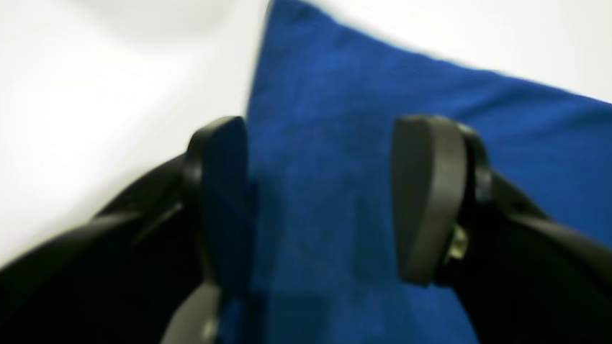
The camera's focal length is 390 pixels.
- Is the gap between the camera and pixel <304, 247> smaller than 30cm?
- Yep
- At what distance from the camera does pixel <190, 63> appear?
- Around 17.7cm
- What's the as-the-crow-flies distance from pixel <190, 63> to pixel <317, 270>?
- Around 10.7cm
